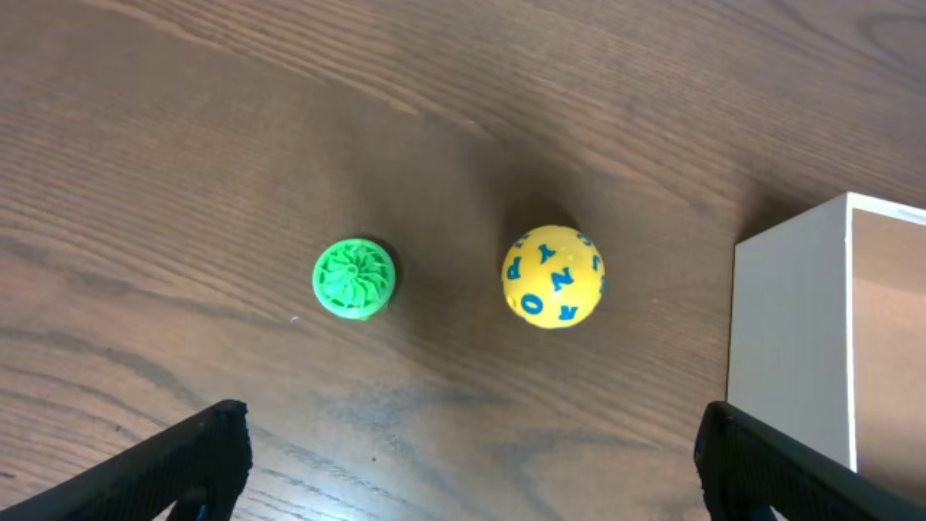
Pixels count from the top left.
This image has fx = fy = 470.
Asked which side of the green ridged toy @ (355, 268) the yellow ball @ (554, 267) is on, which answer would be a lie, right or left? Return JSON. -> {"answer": "left"}
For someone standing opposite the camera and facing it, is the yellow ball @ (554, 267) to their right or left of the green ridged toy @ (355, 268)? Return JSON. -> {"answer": "left"}
